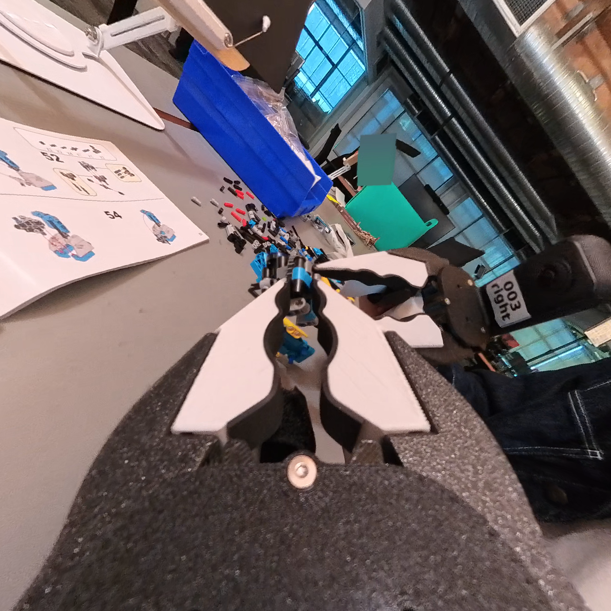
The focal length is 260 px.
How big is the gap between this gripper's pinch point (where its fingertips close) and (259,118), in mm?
392

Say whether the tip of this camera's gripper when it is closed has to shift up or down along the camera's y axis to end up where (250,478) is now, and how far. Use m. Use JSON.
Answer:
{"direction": "down", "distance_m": 0.048}

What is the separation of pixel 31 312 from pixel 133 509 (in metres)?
0.138

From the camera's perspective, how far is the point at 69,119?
23.0cm

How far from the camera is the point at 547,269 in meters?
0.172

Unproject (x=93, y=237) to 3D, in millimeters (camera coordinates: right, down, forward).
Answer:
(-137, -44, 166)

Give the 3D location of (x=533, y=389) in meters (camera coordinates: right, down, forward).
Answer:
(0.307, 0.113, 0.345)

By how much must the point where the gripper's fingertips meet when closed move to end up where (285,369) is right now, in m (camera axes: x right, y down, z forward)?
(-0.019, 0.076, 0.092)

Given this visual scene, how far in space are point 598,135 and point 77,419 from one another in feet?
13.513

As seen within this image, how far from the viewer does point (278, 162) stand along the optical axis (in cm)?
43.1

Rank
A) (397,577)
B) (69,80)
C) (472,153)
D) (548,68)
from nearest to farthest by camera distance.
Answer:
(397,577), (69,80), (548,68), (472,153)

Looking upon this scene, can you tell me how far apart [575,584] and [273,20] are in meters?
0.683

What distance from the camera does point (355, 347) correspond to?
0.088 metres

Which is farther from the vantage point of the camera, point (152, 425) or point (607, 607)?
point (607, 607)

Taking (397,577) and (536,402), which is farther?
(536,402)

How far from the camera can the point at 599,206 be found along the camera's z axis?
2.843m

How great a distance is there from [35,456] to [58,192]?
15.9 centimetres

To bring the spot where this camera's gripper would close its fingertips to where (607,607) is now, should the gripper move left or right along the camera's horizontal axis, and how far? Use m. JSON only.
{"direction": "right", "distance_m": 0.239}

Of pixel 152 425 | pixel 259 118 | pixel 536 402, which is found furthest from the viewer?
pixel 259 118

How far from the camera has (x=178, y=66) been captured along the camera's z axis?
114.91 inches

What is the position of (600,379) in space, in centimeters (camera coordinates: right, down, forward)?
(33.1, 8.3, 28.8)

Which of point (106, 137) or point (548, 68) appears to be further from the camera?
point (548, 68)

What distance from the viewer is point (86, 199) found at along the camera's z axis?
0.184 m

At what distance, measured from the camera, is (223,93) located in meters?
0.410

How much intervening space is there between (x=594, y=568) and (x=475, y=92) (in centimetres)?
556.4

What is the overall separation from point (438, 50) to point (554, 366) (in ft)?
17.989

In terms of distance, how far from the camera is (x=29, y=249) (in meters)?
0.131
